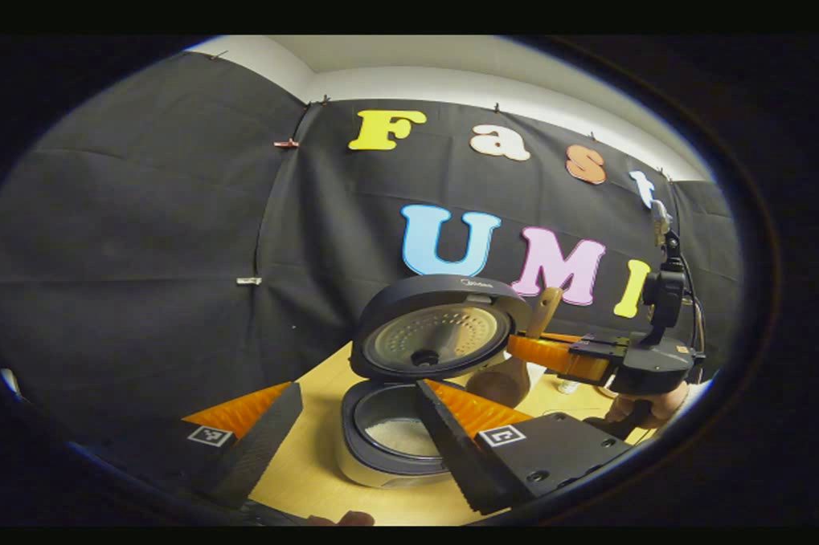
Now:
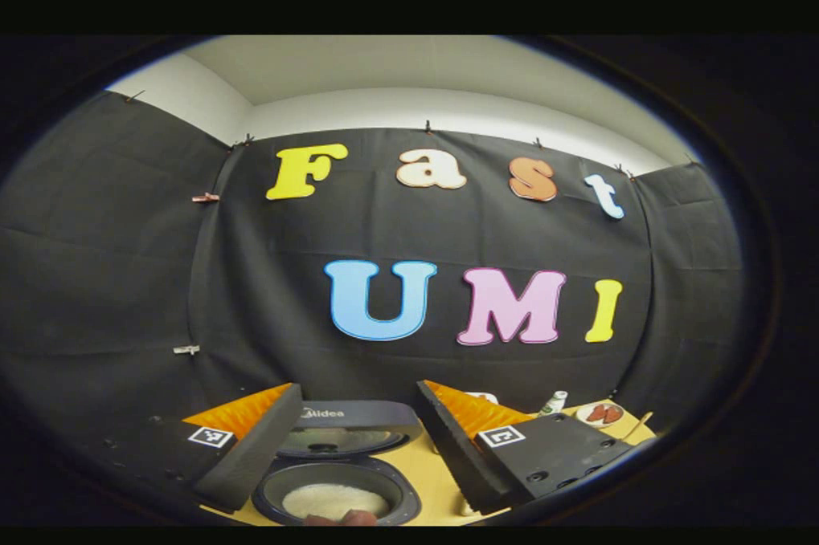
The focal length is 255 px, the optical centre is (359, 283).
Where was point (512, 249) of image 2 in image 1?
[564, 217]
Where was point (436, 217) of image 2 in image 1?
[502, 181]
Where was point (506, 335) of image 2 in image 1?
[551, 291]
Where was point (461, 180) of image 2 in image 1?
[526, 154]
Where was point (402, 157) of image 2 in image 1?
[475, 129]
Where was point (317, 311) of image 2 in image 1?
[388, 247]
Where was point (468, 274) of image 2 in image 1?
[526, 231]
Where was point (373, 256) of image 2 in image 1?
[447, 204]
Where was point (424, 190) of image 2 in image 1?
[494, 158]
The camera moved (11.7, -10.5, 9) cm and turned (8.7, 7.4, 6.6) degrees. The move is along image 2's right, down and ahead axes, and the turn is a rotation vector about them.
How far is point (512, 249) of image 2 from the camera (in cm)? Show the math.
Match in image 1: (564, 217)
Lens distortion: too large to triangulate
Depth by eye ≈ 69.6 cm
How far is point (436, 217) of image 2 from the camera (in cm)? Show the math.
Match in image 1: (502, 181)
Lens distortion: too large to triangulate
Depth by eye ≈ 75.4 cm
